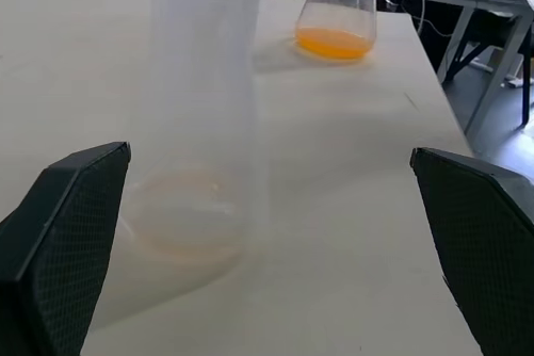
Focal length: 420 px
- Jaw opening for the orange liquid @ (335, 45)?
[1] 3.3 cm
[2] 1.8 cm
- 1
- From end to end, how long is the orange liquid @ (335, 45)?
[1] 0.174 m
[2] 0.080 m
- 2
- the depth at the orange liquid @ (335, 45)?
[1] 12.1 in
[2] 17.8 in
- 2
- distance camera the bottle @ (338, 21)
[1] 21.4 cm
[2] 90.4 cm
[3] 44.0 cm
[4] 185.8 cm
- 3
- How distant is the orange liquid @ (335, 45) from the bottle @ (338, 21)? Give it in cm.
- 2.6 cm
